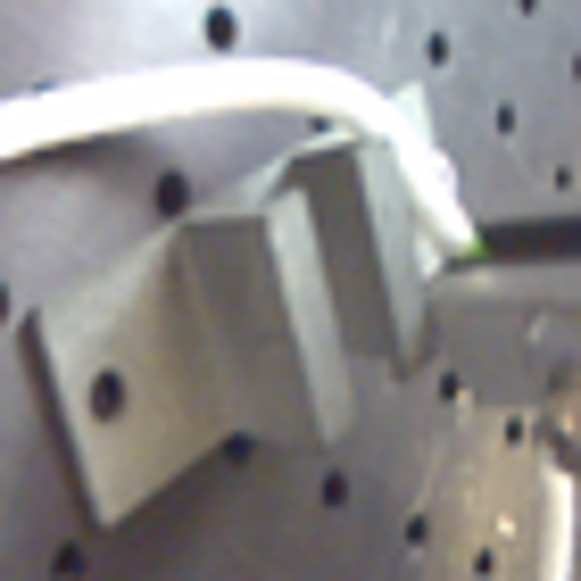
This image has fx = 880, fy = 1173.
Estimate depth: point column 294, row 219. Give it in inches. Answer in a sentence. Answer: Along the camera's viewing axis, point column 294, row 219 is 5.1 inches out.
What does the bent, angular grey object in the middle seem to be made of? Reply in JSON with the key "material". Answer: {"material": "metal"}
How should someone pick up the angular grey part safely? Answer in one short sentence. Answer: Hold it by its flat faces and keep fingers away from edges that could be sharp.
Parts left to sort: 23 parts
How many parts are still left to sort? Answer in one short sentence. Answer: There are 23 parts left to sort.
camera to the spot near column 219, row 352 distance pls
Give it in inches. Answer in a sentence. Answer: The z-distance from the camera to the spot near column 219, row 352 is 5.8 inches.
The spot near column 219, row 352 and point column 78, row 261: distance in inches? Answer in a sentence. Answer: In the real scene, the spot near column 219, row 352 and point column 78, row 261 are separated by 1.0 inches, point to point.
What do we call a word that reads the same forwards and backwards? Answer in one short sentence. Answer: It is called a palindrome.
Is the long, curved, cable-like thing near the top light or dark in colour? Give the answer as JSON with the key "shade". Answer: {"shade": "light"}
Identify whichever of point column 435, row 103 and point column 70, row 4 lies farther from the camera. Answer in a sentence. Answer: Between point column 435, row 103 and point column 70, row 4, the object deeper in the scene is point column 435, row 103.
